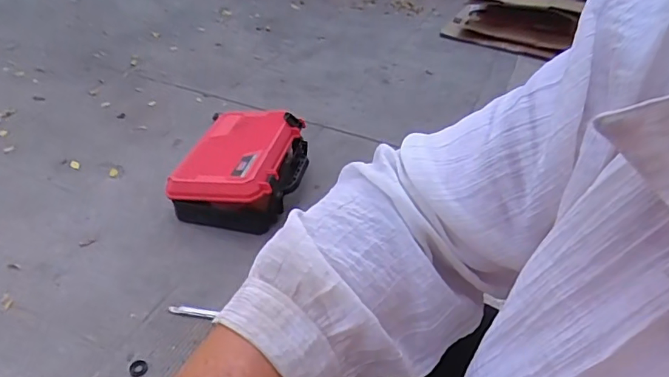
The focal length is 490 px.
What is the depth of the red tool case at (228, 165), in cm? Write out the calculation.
Edges: (169, 176), (303, 176)
Physical size ≈ 33.4 cm
Size in pixels = 303 − 169 = 134 px
Distance from the camera = focal length × physical size ÷ size in pixels = 490 × 33.4 ÷ 134 = 122.1 cm
